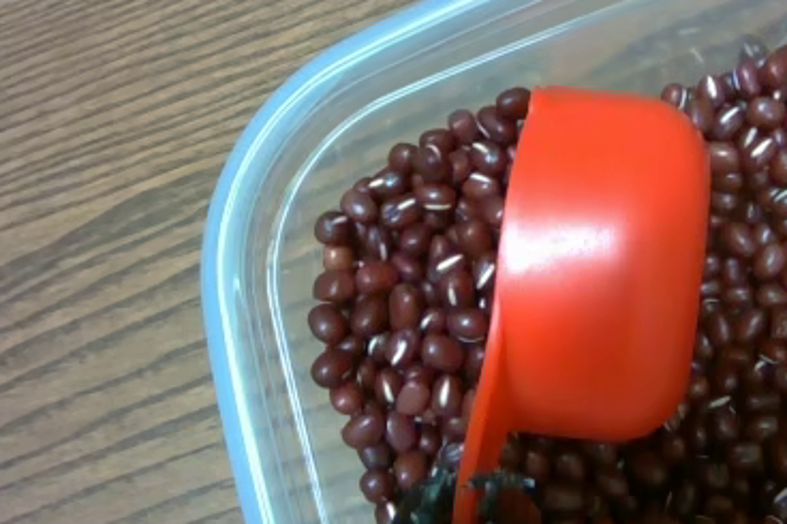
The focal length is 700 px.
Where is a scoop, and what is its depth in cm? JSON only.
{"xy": [606, 204], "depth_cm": 10.1}
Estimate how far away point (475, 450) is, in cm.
8.8
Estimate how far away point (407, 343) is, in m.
0.131
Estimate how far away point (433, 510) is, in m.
0.080
